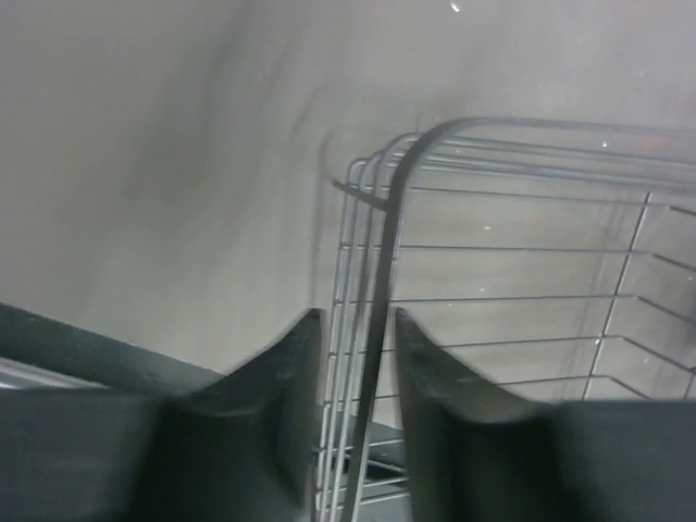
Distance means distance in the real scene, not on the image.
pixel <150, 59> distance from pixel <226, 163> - 2.1 inches
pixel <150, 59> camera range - 7.1 inches
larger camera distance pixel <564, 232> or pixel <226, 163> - pixel <564, 232>
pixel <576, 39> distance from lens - 9.3 inches
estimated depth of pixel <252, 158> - 8.0 inches
